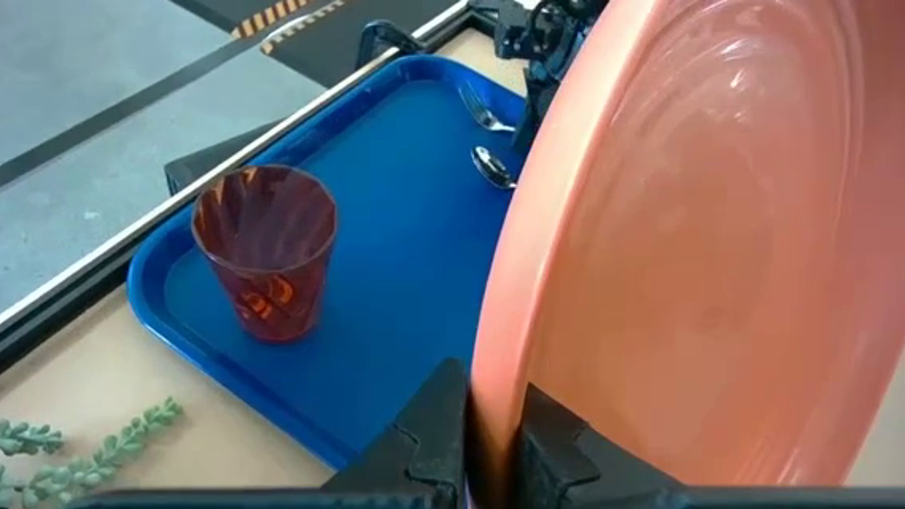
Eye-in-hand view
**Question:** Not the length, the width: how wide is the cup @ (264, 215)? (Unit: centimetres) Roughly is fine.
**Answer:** I'd estimate 9 cm.

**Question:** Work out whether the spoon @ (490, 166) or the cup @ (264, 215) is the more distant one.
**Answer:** The spoon is more distant.

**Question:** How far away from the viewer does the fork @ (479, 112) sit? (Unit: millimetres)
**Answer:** Around 611 mm.

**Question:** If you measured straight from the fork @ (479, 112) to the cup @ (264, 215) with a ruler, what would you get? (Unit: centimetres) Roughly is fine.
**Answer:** Looks like 33 cm.

